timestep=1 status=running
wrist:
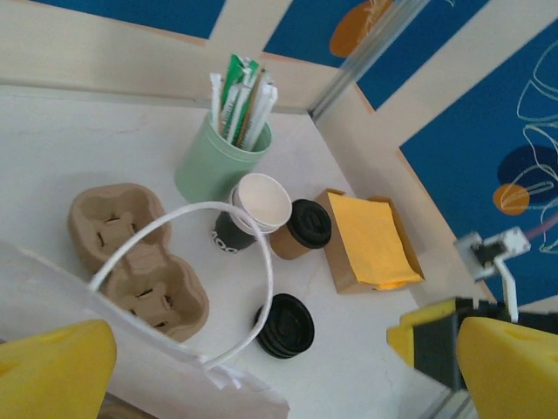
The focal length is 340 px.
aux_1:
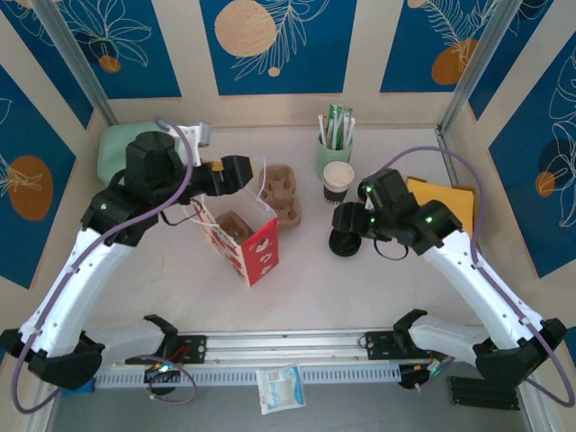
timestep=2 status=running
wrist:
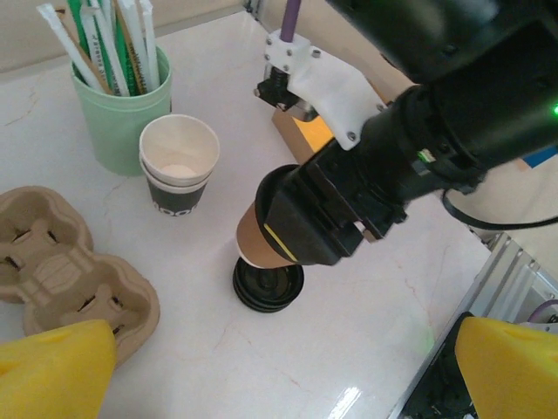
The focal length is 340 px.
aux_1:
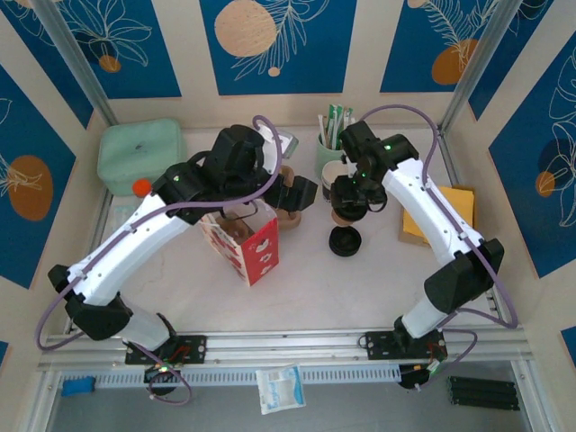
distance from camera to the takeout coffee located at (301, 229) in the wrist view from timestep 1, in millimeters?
540
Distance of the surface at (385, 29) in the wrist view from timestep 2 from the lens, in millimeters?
130
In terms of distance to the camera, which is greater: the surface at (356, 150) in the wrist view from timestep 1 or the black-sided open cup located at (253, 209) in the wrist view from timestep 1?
surface at (356, 150) in the wrist view from timestep 1
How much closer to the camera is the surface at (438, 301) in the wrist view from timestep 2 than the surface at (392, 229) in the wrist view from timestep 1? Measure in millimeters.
234
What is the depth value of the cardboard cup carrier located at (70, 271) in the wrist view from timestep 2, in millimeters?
342
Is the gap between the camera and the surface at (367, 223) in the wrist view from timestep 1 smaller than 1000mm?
yes
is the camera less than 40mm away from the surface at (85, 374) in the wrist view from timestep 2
no
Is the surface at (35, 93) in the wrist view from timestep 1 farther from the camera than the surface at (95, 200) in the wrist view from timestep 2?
yes
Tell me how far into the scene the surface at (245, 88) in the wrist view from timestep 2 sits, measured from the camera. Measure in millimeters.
634
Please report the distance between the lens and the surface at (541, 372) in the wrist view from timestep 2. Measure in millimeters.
65
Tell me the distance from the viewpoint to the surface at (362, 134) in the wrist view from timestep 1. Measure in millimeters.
890
